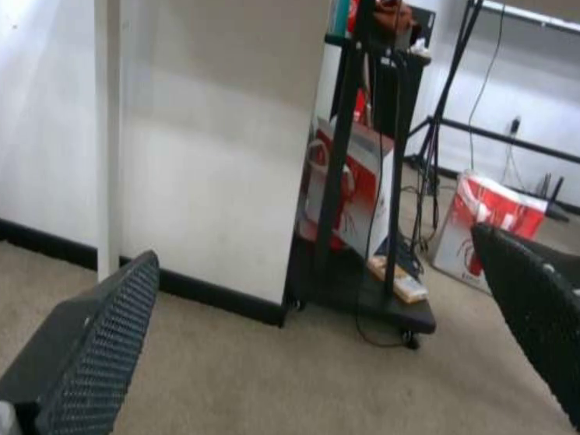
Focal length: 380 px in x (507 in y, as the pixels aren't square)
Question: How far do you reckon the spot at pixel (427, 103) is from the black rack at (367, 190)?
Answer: About 197.5 cm.

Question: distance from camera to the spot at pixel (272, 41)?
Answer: About 80.4 cm.

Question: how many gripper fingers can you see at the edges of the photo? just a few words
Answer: two gripper fingers

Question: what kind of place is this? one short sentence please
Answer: it looks like an indoor room with white walls and some equipment standing around.

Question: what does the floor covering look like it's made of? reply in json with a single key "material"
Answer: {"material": "carpet"}

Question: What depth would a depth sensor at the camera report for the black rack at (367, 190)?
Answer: About 104.3 cm.

